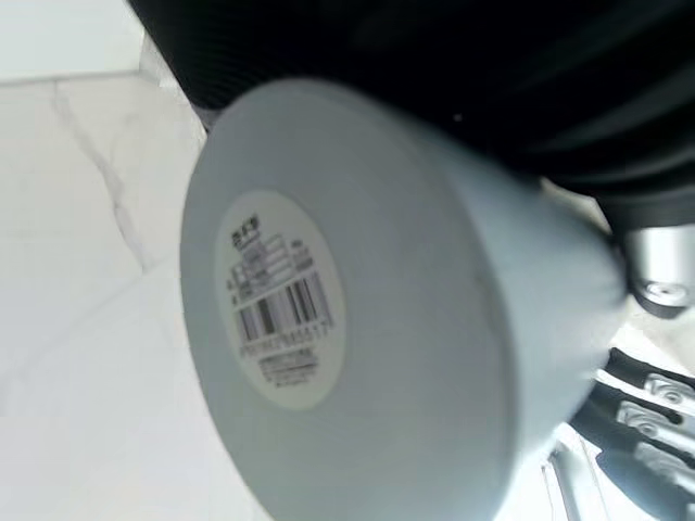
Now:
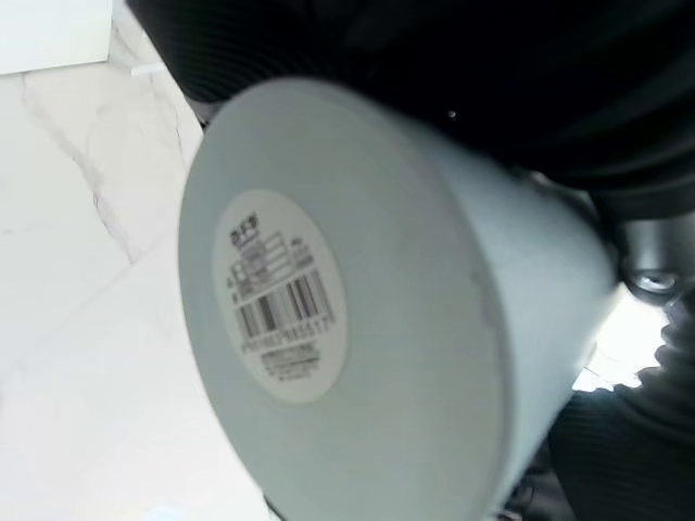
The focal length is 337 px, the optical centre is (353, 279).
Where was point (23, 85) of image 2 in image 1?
[54, 91]
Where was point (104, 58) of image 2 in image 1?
[135, 69]
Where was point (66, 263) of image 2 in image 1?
[80, 268]
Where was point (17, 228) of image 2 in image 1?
[34, 231]
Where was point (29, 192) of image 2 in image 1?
[50, 196]
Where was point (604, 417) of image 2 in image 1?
moved
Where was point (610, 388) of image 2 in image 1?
moved
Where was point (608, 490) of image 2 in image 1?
out of view
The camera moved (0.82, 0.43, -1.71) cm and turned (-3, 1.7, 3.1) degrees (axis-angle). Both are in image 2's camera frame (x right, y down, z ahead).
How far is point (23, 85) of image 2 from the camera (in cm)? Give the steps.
Match in image 1: (54, 91)
Lens distortion: small
Corrected for the turn = (54, 91) rotated by (3, -1.7, -3.1) degrees = (15, 79)
Shift in x = 15 − 23 = -8 px, too small to triangulate
Estimated depth ≈ 51.4 cm
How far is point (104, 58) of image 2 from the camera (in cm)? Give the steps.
Match in image 1: (135, 69)
Lens distortion: small
Corrected for the turn = (135, 69) rotated by (3, -1.7, -3.1) degrees = (100, 52)
Shift in y = 52 − 58 = -6 px, too small to triangulate
Estimated depth ≈ 58.8 cm
